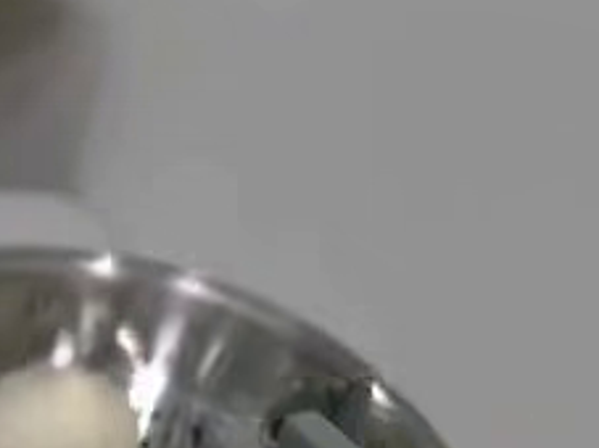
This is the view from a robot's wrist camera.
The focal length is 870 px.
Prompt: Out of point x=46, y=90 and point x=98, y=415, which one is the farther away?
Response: Point x=46, y=90

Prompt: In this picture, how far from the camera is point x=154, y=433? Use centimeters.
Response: 47.5 cm

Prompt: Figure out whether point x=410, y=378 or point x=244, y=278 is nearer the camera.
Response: Point x=410, y=378

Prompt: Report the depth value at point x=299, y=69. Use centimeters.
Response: 72.9 cm

